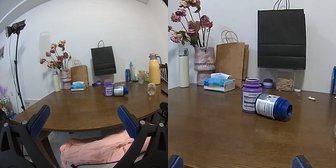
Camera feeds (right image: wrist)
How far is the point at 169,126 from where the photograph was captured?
36.2cm

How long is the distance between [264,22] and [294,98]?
0.43 metres

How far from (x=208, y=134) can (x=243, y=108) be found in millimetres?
178

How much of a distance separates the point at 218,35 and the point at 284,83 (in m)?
0.52

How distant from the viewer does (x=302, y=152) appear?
278 millimetres

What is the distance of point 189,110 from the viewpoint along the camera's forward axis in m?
0.49

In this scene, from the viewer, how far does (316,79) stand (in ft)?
2.99

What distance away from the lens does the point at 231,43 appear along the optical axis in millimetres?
936

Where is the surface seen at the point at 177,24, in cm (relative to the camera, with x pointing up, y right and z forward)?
(46.3, -53.3, 105.2)

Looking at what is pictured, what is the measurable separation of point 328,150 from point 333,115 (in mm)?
243

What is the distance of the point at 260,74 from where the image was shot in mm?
983

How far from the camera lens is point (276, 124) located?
405 millimetres

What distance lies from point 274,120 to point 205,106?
9.87 inches

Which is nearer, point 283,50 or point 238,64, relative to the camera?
point 283,50

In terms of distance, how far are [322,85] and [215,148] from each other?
0.80m

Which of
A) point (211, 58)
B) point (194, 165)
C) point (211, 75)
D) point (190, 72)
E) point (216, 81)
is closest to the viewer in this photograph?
point (194, 165)

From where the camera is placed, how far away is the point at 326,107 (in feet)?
1.91

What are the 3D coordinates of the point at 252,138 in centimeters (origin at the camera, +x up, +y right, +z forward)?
(-11.5, 0.3, 32.8)

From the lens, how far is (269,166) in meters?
0.23

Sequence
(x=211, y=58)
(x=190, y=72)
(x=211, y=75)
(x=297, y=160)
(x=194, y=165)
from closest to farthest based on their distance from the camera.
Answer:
(x=297, y=160), (x=194, y=165), (x=211, y=75), (x=211, y=58), (x=190, y=72)

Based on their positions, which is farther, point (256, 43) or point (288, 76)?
point (256, 43)

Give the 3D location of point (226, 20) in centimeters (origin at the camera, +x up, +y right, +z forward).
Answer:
(41.2, -15.6, 97.5)
